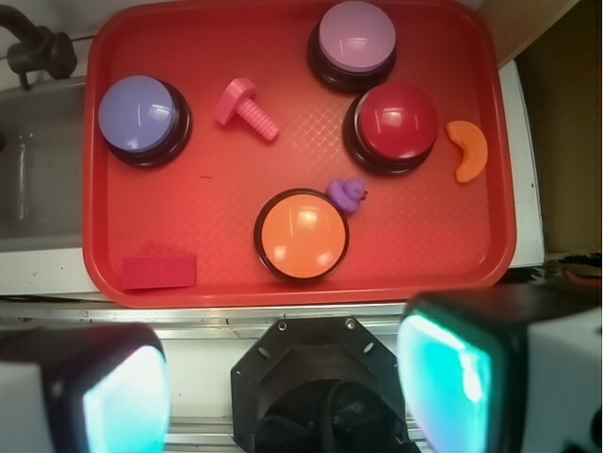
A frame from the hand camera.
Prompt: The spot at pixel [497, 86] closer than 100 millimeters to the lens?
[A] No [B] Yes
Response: A

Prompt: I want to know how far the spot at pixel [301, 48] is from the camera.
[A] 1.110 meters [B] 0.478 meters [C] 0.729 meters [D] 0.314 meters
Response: D

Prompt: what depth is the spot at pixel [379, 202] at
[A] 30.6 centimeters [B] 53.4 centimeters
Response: A

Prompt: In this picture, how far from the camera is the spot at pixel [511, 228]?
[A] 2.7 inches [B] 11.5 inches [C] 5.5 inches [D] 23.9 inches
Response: B

